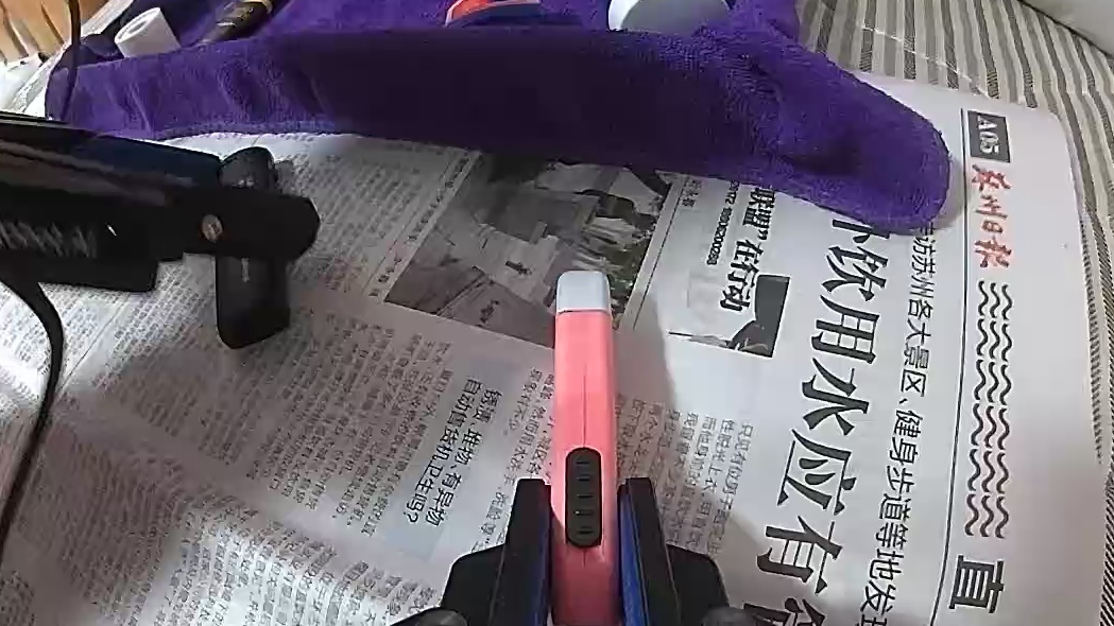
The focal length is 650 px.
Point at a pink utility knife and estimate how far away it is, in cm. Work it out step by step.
Position in the image: (581, 447)
Edge pixels: (550, 485), (617, 483)
Size in the image = √((617 − 550)² + (485 − 483)²) = 67 px
Real size ≈ 1.2 cm
Depth = focal length × real size / size in the image = 650 × 1.2 / 67 = 11.6 cm
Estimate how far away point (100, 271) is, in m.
0.097
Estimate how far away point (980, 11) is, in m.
0.214
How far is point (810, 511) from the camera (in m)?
0.119
